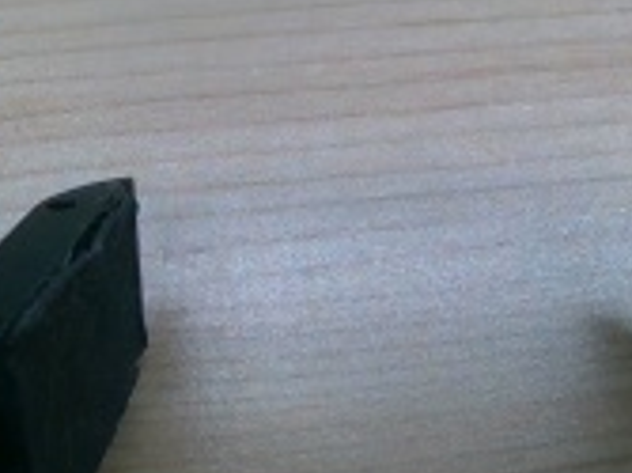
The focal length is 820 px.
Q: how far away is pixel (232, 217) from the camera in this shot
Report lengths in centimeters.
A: roughly 11.7 cm
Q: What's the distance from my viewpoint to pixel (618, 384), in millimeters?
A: roughly 106 mm
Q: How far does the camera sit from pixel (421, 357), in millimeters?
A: roughly 108 mm
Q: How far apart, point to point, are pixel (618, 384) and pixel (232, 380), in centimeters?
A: roughly 4.9 cm
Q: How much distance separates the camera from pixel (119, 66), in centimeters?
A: roughly 12.9 cm
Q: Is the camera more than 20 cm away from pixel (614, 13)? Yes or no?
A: no
